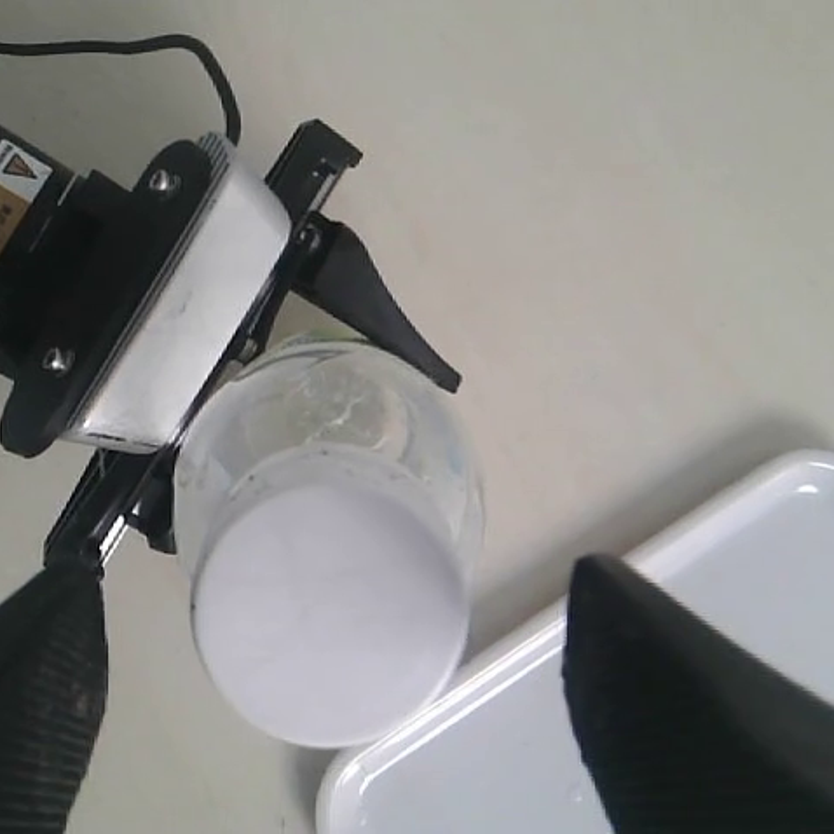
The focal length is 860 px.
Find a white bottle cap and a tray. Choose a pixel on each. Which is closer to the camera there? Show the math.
White bottle cap: pixel (327, 613), depth ≈ 11.4 cm
Tray: pixel (506, 765), depth ≈ 33.4 cm
Depths: 11.4 < 33.4
Answer: white bottle cap
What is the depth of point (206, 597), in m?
0.115
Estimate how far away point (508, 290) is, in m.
0.354
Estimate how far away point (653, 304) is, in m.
0.356
